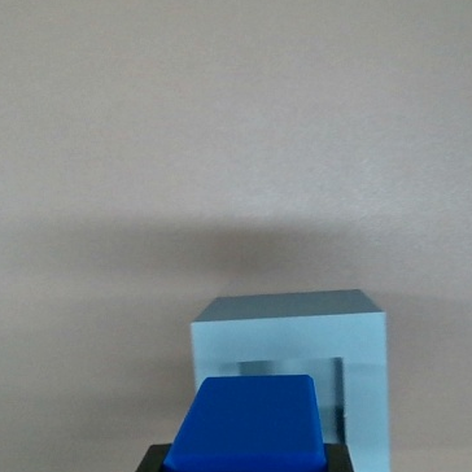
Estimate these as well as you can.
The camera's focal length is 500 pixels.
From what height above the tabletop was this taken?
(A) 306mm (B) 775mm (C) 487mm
A

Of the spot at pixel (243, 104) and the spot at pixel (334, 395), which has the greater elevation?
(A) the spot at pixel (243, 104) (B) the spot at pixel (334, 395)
B

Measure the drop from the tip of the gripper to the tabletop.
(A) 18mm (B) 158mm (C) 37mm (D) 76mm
B

